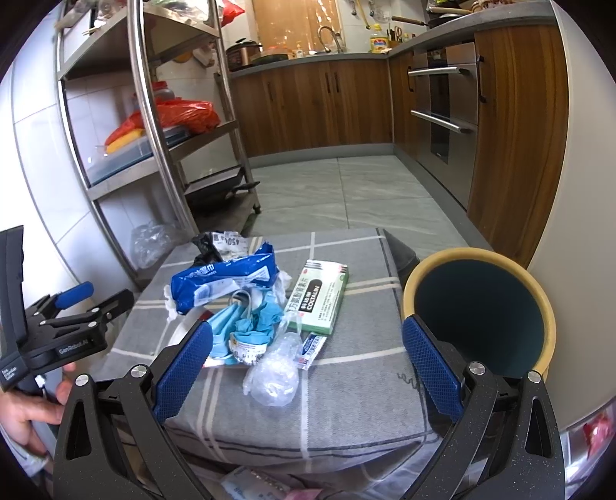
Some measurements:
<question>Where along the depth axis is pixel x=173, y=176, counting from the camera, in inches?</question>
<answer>approximately 17.9 inches</answer>
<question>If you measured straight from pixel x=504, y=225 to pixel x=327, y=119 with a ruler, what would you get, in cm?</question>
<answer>approximately 138.5 centimeters</answer>
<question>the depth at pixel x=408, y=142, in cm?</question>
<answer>approximately 122.4 centimeters</answer>
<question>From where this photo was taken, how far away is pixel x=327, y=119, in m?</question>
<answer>approximately 1.481 meters</answer>
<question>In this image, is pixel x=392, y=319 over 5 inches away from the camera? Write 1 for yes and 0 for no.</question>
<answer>1</answer>
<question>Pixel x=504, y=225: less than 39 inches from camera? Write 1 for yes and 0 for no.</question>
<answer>1</answer>
